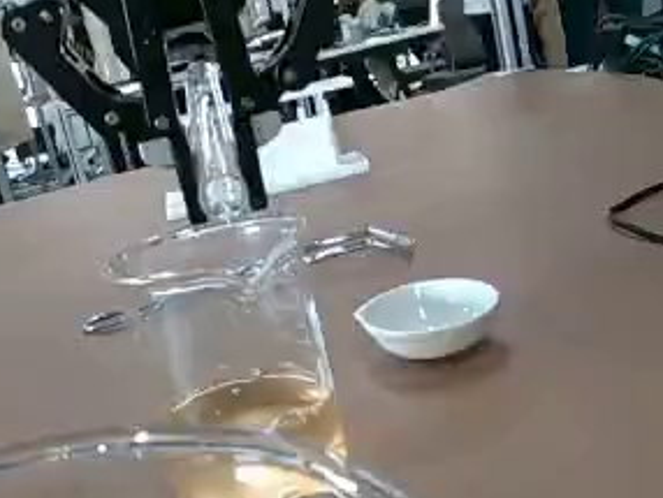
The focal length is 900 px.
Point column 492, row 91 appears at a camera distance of 52.1 inches.
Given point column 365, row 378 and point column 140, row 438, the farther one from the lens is point column 365, row 378.
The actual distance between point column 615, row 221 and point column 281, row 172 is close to 17.3 inches.
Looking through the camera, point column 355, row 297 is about 22.1 inches away.
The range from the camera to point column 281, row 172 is 37.8 inches.
